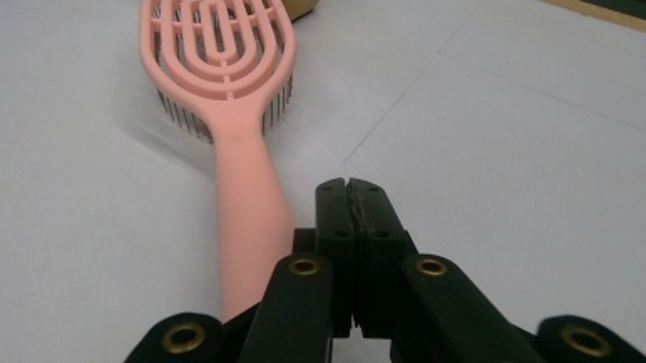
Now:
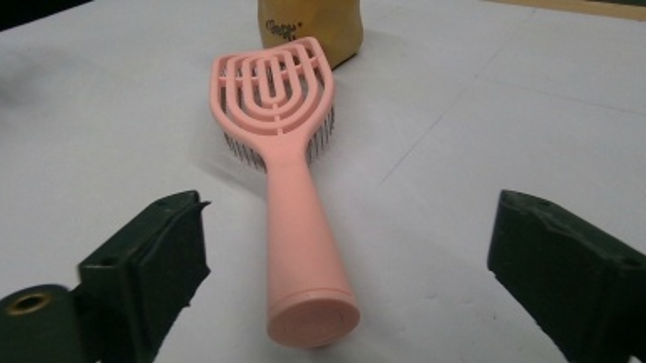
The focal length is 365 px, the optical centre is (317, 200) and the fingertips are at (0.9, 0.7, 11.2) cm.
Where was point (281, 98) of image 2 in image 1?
[232, 54]
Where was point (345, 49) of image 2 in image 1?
[302, 3]
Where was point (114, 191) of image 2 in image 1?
[7, 154]
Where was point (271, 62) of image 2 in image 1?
[218, 7]
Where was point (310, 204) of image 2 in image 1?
[271, 191]
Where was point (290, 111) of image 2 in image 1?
[242, 71]
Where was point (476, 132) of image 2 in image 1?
[439, 114]
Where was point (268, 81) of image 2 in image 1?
[215, 30]
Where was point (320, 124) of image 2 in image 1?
[278, 92]
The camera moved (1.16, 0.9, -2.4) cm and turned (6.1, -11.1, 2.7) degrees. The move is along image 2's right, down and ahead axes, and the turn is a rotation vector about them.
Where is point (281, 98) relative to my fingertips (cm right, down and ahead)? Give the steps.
Same point in image 1: (232, 54)
Lens distortion: small
Corrected for the turn = (232, 54) rotated by (-6.1, 11.1, -2.7) degrees = (300, 103)
Parallax in x = 300 - 281 = 19 px
Pixels from centre = 300 - 317 = -17 px
Depth = (focal length * move right - pixels from centre * move ahead) / parallax = (365 * 1.16 - (-17) * (-2.4)) / 19 = (423.4 - 40.8) / 19 = 382.6 / 19 = 20.1 cm
Right of the camera = (x - centre x) * depth / focal length = (281 - 317) * 20.1 / 365 = -2.0 cm
Down from the camera = (y - centre y) * depth / focal length = (98 - 200) * 20.1 / 365 = -5.6 cm
From the fingertips = (right, down, depth) - fingertips = (-2.0, -5.6, 20.1) - (0.9, 0.7, 11.2) = (-2.9, -6.3, 8.9) cm
Between the fingers? no
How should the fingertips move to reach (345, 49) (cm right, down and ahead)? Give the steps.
Same point in image 1: (302, 3)
Lens distortion: small
Corrected for the turn = (302, 3) rotated by (-6.1, 11.1, -2.7) degrees = (364, 49)
Parallax in x = 364 - 345 = 19 px
Pixels from centre = 364 - 317 = 47 px
Depth = (focal length * move right - pixels from centre * move ahead) / parallax = (365 * 1.16 - 47 * (-2.4)) / 19 = (423.4 - (-112.8)) / 19 = 536.2 / 19 = 28.2 cm
Right of the camera = (x - centre x) * depth / focal length = (345 - 317) * 28.2 / 365 = 2.2 cm
Down from the camera = (y - centre y) * depth / focal length = (49 - 200) * 28.2 / 365 = -11.7 cm
From the fingertips = (right, down, depth) - fingertips = (2.2, -11.7, 28.2) - (0.9, 0.7, 11.2) = (1.3, -12.4, 17.0) cm
Between the fingers? no
